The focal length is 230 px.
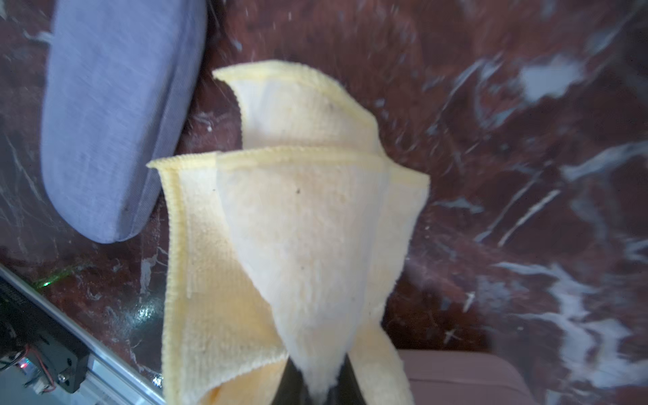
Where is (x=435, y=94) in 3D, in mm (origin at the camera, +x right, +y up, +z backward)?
(54, 46, -104)

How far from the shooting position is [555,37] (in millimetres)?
89

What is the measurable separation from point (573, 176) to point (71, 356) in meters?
0.421

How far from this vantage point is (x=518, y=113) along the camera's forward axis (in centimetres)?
9.8

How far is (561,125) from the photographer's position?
95 millimetres

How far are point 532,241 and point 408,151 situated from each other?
0.071 metres

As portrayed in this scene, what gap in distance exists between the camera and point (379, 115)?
112 mm

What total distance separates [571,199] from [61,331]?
0.422 m

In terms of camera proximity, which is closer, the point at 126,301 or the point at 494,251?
the point at 494,251

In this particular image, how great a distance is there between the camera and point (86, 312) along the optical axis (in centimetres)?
22.3

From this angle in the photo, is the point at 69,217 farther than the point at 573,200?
Yes

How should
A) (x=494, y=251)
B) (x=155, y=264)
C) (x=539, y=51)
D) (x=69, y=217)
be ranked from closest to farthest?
1. (x=539, y=51)
2. (x=494, y=251)
3. (x=69, y=217)
4. (x=155, y=264)

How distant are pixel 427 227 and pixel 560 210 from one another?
0.182 ft

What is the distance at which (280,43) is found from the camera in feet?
0.378

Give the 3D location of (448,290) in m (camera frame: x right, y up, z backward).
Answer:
(0.072, -0.045, -0.125)

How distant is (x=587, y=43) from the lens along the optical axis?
0.286 ft

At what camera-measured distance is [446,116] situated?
10.5cm

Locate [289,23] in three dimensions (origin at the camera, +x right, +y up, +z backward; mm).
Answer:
(-13, 82, -112)

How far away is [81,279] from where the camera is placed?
211 millimetres

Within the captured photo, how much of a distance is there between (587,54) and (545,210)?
0.192ft

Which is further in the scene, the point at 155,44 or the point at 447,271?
the point at 447,271

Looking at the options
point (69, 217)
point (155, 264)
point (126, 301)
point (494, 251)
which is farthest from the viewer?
point (126, 301)

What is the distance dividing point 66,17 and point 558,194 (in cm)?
23.3
